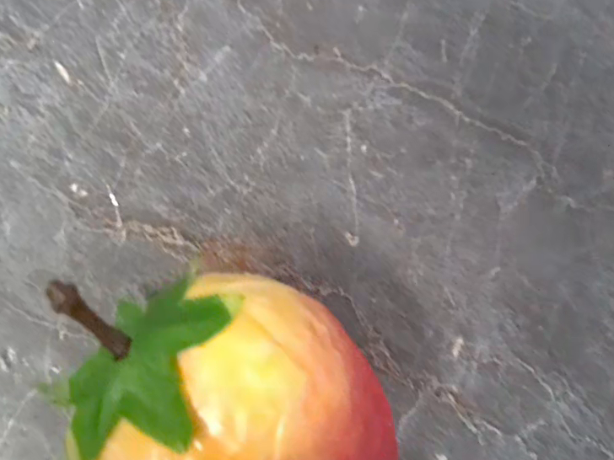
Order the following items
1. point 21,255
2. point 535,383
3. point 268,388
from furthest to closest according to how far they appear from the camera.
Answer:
1. point 535,383
2. point 21,255
3. point 268,388

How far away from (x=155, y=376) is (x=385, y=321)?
2.89 inches

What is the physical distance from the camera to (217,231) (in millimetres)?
136

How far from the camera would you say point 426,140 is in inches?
5.97

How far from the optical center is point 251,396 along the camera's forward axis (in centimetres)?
9.1

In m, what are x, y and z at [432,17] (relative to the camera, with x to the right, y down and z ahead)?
(0.031, -0.050, 0.151)

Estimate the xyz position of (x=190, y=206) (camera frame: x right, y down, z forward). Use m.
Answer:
(-0.028, -0.005, 0.134)

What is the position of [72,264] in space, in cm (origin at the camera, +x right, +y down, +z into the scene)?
(-5.4, 0.8, 12.6)

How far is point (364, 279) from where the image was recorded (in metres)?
0.148

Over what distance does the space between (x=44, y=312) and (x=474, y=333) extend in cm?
11.1

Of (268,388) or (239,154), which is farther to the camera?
(239,154)

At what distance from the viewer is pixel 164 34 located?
131mm

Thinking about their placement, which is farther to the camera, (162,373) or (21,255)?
(21,255)

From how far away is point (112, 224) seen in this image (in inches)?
5.07

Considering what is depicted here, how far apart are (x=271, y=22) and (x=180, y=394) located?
8.7 cm

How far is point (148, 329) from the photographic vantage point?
0.100 m

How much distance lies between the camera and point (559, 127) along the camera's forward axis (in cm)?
16.3

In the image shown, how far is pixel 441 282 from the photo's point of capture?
0.506 feet

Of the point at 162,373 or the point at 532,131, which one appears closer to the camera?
the point at 162,373

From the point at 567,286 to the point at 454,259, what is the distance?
36 mm

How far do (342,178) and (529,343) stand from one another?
7.0 cm

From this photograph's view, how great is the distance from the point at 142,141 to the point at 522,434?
5.05 inches

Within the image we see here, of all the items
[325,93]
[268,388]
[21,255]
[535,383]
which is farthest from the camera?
[535,383]
